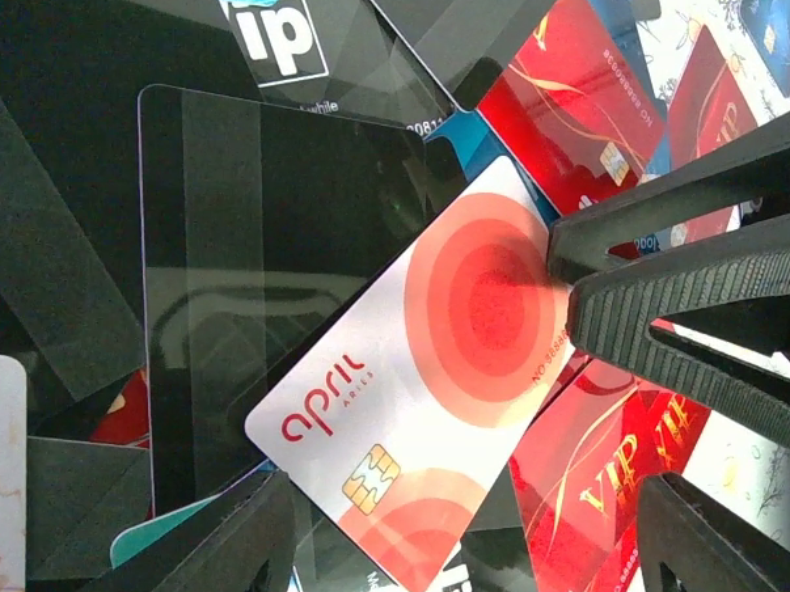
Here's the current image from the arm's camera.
According to the wrist camera, the glossy black card at (x=464, y=25) sits relative to the claw's center line at 73 mm up.
The glossy black card at (x=464, y=25) is at a depth of 128 mm.
Along the gripper's pointing direction, the red card at (x=567, y=110) lies ahead of the fingertips by 85 mm.
The TCP must translate sideways to align with the glossy black card at (x=464, y=25), by 1 mm left.
In the wrist camera image, pointing straight at the red card at (x=567, y=110) requires the gripper to move up.
The horizontal offset in the image from the tool tip to the red card at (x=567, y=110) is 26 mm right.
